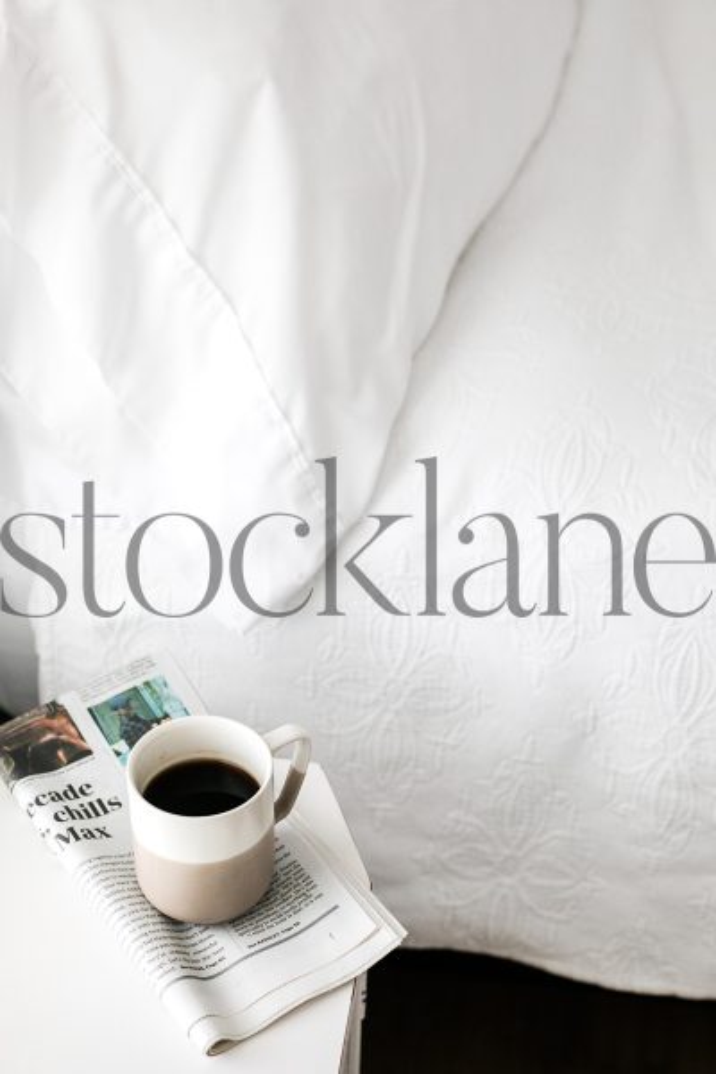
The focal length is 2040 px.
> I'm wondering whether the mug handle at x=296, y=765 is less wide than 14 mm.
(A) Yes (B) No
B
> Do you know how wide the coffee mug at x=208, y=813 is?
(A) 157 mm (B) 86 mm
B
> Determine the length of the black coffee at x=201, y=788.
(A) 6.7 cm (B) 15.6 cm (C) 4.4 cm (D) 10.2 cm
A
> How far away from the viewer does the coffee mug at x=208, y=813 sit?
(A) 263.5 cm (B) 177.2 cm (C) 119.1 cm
C
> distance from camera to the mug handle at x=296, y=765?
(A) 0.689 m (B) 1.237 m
B
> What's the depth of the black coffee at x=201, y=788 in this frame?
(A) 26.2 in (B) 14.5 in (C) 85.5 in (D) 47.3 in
D
